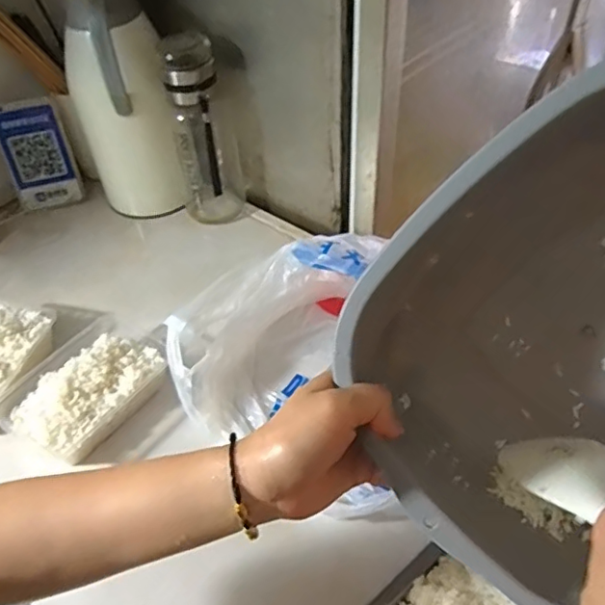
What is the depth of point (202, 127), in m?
0.71
